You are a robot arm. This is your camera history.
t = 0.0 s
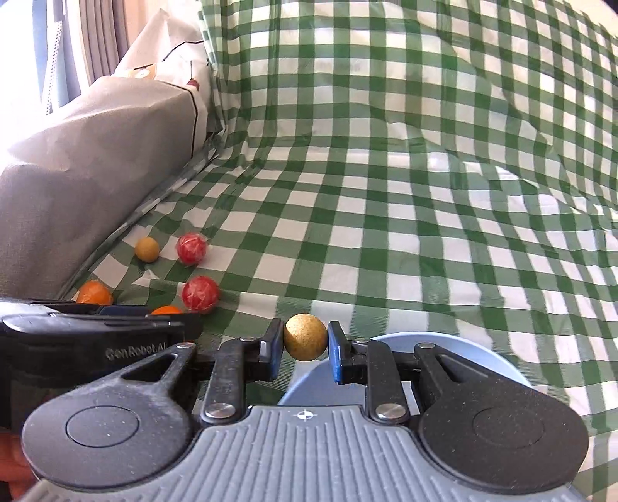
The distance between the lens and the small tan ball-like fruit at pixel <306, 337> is 4.8 in.
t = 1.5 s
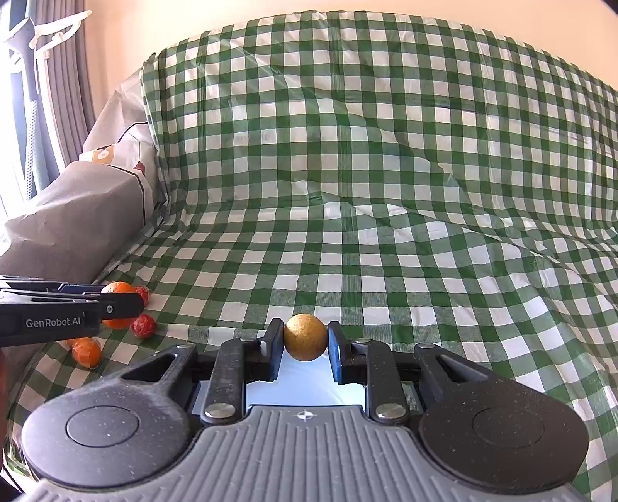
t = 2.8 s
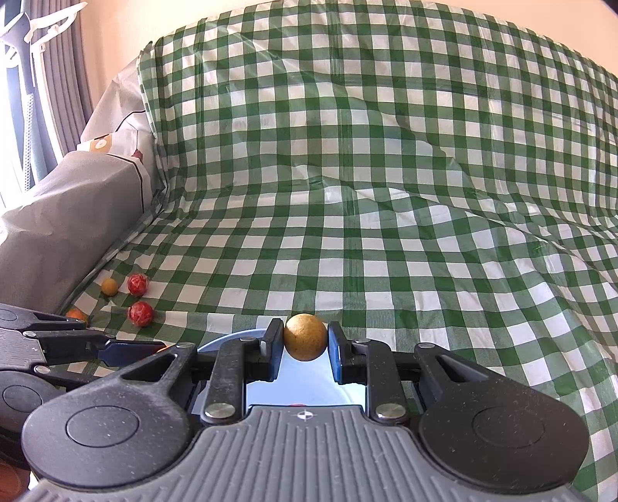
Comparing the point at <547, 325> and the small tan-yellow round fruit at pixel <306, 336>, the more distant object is the point at <547, 325>.
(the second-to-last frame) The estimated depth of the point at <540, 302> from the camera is 12.4 in.
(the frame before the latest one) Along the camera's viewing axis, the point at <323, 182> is 22.1 in out.
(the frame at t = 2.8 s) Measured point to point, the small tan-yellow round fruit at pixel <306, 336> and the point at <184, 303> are 11.3 in apart.
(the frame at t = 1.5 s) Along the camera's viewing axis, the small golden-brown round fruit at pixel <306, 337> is 4.8 in out.
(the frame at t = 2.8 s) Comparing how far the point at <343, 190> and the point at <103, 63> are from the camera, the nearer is the point at <343, 190>.
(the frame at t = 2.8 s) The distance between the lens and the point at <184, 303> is 14.1 in.
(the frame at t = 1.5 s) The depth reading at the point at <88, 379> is 10.4 in.
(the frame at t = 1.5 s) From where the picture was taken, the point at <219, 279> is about 16.7 in away.
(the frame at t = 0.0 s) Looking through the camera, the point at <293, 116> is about 17.8 in away.
